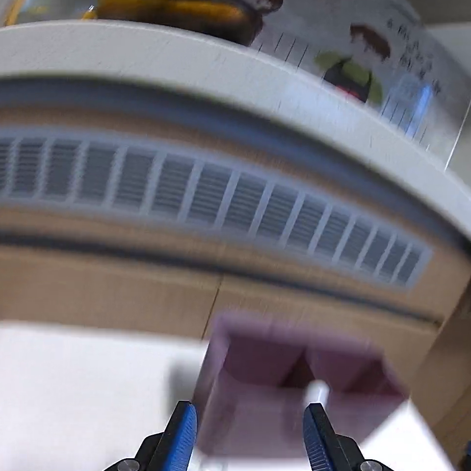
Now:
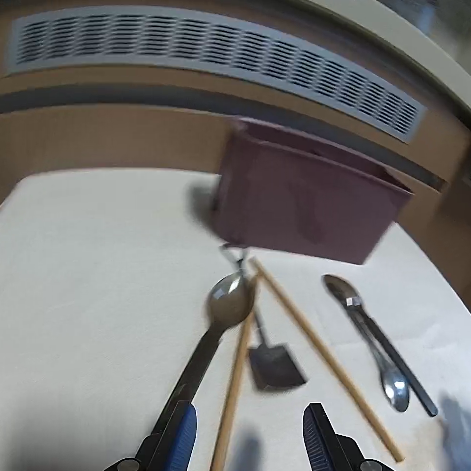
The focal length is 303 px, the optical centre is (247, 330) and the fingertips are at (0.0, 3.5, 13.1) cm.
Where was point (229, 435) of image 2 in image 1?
out of view
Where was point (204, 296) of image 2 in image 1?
out of view
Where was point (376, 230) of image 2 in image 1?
[369, 427]
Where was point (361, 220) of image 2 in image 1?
[351, 420]
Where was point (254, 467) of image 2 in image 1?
out of view
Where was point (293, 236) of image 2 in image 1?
[275, 444]
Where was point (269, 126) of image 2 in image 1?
[257, 336]
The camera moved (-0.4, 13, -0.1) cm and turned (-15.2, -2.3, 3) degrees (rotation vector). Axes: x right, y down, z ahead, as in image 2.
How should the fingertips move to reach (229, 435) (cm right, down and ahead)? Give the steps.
Match in image 1: out of view, so can't triangulate
Depth by eye ≈ 16.2 cm
Right of the camera ≈ -1.0 cm
Down from the camera ≈ 5.9 cm
From the fingertips = (right, down, depth) - fingertips = (-1.0, 5.9, 16.2) - (0.0, 3.5, 13.1) = (-1.0, 2.4, 3.1) cm
Between the fingers? no
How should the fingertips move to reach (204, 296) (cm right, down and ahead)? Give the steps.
Match in image 1: out of view, so can't triangulate
Depth by eye ≈ 22.4 cm
Right of the camera = (x - centre x) · depth / focal length = (204 - 247) · 22.4 / 303 = -3.2 cm
Down from the camera = (y - centre y) · depth / focal length = (296 - 330) · 22.4 / 303 = -2.5 cm
From the fingertips = (right, down, depth) - fingertips = (-3.2, -2.5, 22.4) - (0.0, 3.5, 13.1) = (-3.2, -6.0, 9.3) cm
Between the fingers? no
